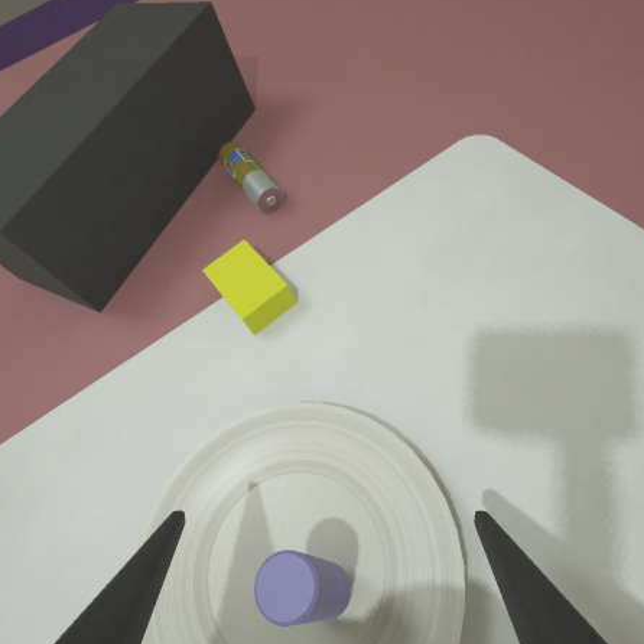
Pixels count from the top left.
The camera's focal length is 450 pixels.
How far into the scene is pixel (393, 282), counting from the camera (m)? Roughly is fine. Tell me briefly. Pixel (393, 282) has a depth from the camera of 0.27 metres.
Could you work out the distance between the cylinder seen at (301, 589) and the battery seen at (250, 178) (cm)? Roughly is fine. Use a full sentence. The segment joining the cylinder seen at (301, 589) and the battery seen at (250, 178) has a length of 27 centimetres.
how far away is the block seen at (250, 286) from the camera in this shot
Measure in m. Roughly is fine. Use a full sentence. The z-distance from the camera to the block seen at (250, 286) is 0.27 metres.
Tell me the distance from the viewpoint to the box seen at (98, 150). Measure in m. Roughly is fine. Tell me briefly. The depth of the box seen at (98, 150) is 0.29 metres.
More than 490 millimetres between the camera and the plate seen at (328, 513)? No
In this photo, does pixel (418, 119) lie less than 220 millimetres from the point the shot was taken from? No
